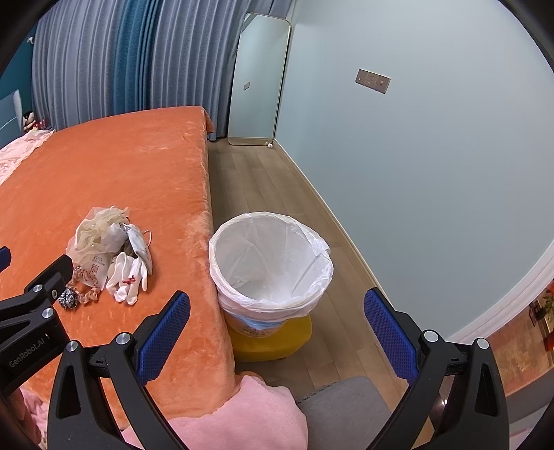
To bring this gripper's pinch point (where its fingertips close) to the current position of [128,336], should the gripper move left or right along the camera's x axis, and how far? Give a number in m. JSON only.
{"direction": "left", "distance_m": 0.061}

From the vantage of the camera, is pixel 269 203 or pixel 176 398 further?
pixel 269 203

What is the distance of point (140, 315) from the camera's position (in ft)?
0.969

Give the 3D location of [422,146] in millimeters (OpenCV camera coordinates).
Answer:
(587, -347, 682)

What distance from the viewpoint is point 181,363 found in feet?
0.864

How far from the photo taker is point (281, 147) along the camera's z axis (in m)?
1.967

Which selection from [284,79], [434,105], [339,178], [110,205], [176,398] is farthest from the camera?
[284,79]

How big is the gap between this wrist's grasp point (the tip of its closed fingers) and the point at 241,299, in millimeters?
224

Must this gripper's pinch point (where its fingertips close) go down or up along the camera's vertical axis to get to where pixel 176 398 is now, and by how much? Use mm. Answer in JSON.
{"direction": "down", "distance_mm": 211}

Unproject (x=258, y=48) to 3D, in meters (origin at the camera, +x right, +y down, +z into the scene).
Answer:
(-0.186, -1.730, 1.465)

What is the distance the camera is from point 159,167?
64.1 centimetres

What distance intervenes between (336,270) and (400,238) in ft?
1.264

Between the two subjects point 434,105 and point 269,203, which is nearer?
point 434,105

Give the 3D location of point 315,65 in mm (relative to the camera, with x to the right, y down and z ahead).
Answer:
(274, -1244, 1238)

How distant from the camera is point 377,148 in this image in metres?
0.917

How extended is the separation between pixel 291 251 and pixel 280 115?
1.821 metres

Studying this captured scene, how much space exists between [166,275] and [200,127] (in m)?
0.924

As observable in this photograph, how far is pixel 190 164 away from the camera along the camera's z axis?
0.685m

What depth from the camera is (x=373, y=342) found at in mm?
828

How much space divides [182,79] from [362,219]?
74.13 inches

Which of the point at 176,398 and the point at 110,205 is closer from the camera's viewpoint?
the point at 176,398

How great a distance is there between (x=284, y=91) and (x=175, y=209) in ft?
5.996

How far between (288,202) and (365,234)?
22.88 inches

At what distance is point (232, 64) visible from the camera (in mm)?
1504

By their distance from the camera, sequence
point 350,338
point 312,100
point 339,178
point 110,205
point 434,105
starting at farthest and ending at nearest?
point 312,100, point 339,178, point 350,338, point 434,105, point 110,205

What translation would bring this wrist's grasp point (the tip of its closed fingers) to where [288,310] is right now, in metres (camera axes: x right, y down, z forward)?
(0.017, 0.097, 0.219)

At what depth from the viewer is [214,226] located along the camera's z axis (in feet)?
3.777
